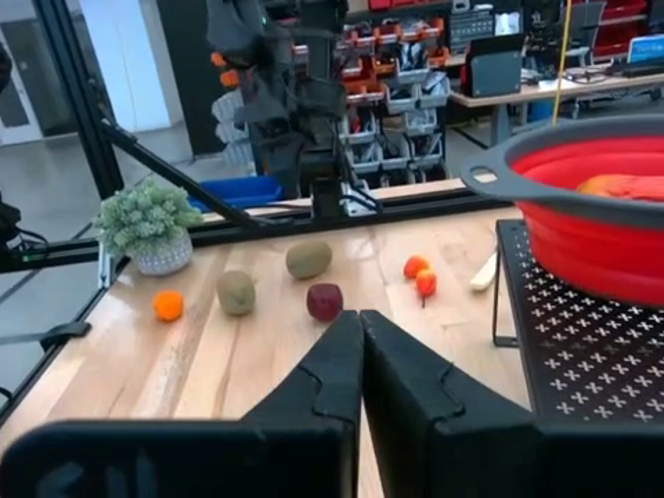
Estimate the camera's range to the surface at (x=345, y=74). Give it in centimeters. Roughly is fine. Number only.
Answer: 228
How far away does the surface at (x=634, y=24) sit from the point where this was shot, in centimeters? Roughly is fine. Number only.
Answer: 403
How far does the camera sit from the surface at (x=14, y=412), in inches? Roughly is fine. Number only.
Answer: 18
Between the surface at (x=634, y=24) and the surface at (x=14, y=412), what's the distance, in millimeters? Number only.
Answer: 5146
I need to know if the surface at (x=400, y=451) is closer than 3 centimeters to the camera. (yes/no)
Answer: No
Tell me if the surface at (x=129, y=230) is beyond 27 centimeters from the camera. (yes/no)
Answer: Yes
